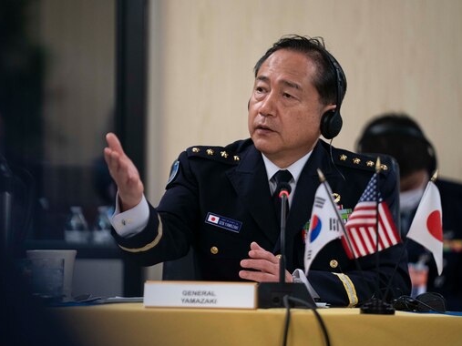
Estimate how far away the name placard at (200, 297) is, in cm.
604.4
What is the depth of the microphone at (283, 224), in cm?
623.0
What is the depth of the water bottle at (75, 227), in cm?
889.3
